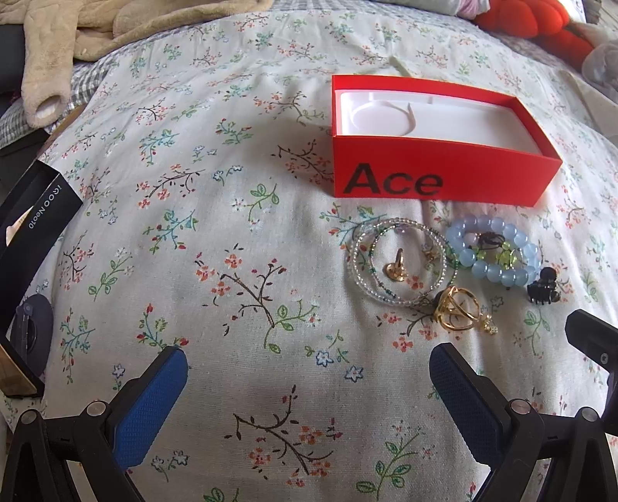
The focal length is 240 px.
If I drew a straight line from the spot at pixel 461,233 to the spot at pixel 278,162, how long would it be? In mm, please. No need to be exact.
Just about 153 mm.
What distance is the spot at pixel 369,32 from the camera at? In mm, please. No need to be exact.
Roughly 357 mm from the viewpoint.
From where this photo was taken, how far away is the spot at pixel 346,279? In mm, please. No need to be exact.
It's 173 mm away.
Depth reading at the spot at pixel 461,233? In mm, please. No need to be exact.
Looks like 184 mm.
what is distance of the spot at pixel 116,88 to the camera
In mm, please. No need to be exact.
It's about 399 mm away.
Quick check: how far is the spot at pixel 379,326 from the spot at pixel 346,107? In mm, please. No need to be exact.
They're about 170 mm apart.
